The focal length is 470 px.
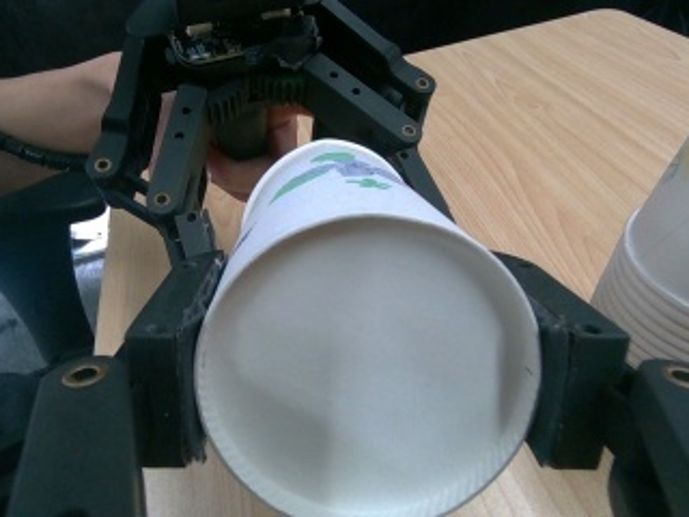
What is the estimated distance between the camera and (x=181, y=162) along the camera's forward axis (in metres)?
0.140

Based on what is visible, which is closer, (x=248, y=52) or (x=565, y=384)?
(x=565, y=384)

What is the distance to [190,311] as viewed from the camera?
0.253 feet

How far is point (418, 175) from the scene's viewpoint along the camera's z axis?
15.7cm

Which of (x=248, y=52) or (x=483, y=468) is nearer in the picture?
(x=483, y=468)

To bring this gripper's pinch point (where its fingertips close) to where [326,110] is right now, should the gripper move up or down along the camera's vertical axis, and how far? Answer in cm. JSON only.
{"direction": "up", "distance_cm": 5.9}

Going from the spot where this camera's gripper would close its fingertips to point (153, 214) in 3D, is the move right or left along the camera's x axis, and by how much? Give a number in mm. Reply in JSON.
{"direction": "left", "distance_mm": 57}

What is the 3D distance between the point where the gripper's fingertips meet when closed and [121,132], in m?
0.089

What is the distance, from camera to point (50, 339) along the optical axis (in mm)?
507

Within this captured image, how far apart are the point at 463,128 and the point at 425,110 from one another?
27.4cm

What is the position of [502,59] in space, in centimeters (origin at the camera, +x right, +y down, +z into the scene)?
(17.0, -21.6, 51.9)

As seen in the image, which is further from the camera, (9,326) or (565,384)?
(9,326)

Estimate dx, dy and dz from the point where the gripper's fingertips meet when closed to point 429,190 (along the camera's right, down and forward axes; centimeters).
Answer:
(2.7, -2.8, 4.0)

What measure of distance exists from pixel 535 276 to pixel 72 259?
1.655 feet

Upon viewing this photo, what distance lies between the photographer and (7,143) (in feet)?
0.887

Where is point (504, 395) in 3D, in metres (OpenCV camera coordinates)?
(0.027, 0.023, 0.082)

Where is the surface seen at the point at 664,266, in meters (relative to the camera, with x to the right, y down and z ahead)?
(0.109, 0.003, 0.168)

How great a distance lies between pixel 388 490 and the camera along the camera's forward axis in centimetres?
8.3

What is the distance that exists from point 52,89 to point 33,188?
0.206 metres

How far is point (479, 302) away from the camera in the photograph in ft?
0.255

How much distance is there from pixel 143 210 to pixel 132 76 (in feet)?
0.154

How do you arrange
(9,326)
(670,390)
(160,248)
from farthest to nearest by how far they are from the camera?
1. (9,326)
2. (160,248)
3. (670,390)

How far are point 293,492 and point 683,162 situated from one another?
158 mm

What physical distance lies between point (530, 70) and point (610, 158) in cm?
16.3

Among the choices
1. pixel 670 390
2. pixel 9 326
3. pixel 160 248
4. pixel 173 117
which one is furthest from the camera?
pixel 9 326

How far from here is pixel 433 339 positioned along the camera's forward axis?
7.9cm

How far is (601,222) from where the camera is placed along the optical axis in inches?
13.16
